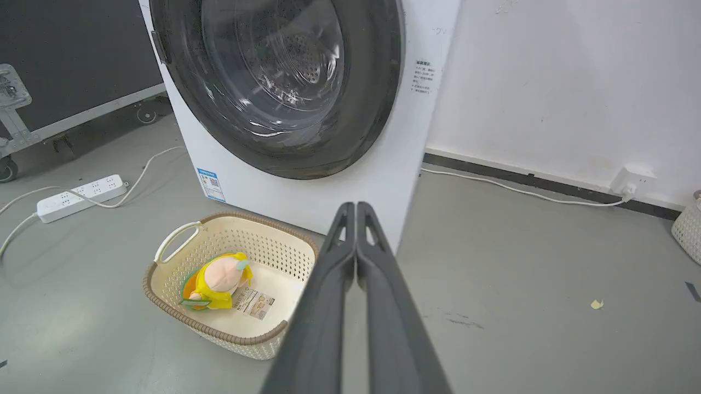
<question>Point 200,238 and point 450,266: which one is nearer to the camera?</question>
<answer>point 200,238</answer>
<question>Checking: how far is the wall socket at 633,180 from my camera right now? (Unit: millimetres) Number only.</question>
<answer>844</answer>
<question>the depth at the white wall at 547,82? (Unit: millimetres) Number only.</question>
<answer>810</answer>
